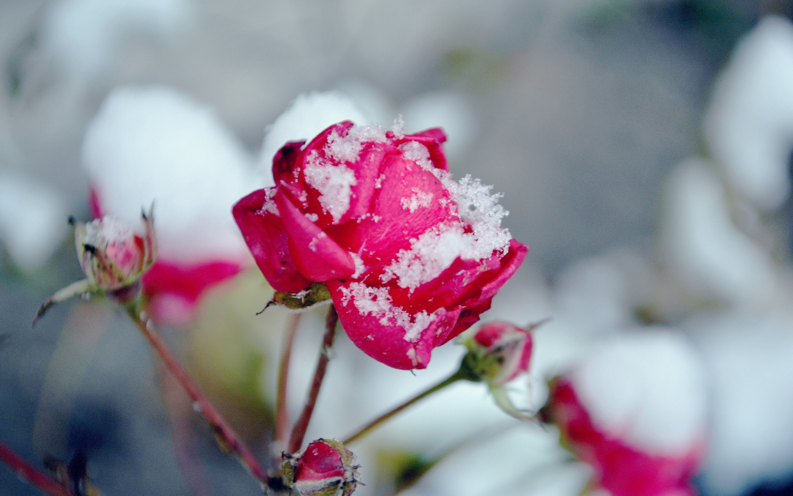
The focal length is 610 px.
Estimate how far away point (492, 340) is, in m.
0.115
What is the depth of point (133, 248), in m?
0.110
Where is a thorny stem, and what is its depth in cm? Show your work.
Pixel: (200, 401)
Opposite edges: (129, 307), (264, 485)
Span in pixels = sqrt((264 - 129)^2 + (485 - 307)^2) = 223 px
Physical span: about 4.2 cm
Depth = focal length * physical span / span in pixels = 610 * 4.2 / 223 = 11.5 cm
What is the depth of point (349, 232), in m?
0.091
